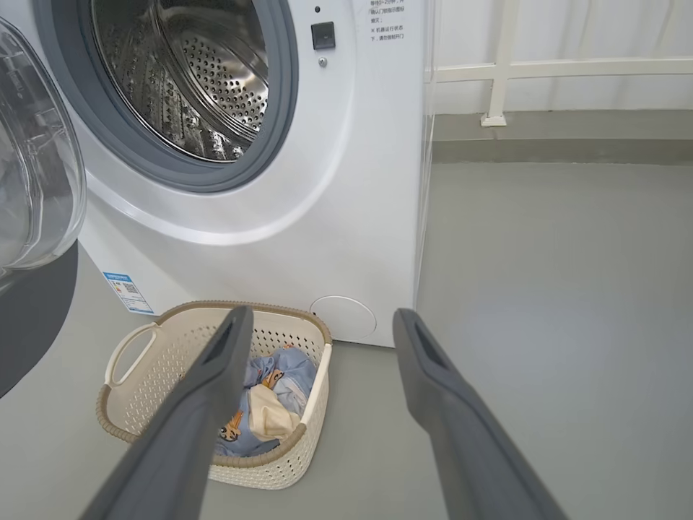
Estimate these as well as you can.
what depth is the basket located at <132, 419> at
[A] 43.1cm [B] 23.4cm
[A] 43.1cm
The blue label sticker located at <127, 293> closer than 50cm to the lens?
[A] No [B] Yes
[A] No
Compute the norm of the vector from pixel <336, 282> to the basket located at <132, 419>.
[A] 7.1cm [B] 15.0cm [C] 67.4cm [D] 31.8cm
[D] 31.8cm
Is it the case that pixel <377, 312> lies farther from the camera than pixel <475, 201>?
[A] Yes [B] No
[B] No
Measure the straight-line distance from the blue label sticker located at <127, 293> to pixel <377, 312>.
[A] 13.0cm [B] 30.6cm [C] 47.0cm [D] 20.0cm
[C] 47.0cm
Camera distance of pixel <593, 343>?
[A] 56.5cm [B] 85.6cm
[A] 56.5cm
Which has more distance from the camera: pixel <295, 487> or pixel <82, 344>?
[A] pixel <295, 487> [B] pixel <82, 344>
[B] pixel <82, 344>
